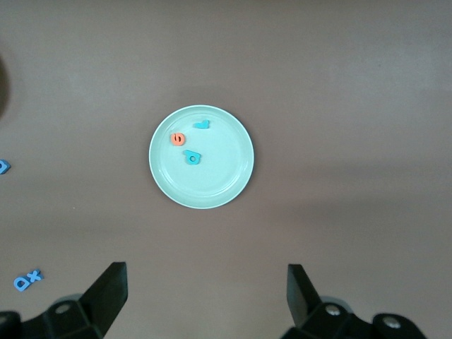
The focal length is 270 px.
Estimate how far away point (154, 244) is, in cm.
58.1
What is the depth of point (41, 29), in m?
0.498
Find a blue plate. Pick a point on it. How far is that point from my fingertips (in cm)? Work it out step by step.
Where the fingertips would meet: pixel (209, 270), depth ≈ 16.4 cm
Blue plate: pixel (205, 180), depth ≈ 54.7 cm
Ahead = object depth − fingertip depth = 54.7 − 16.4 = 38.3 cm
Right of the fingertips ≈ -3.4 cm
Down from the fingertips ≈ -4.0 cm
Straight-line distance = √(ahead² + right² + down²) = √(38.3² + (-3.4)² + (-4.0)²) = 38.7 cm
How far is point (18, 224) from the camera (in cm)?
57.4
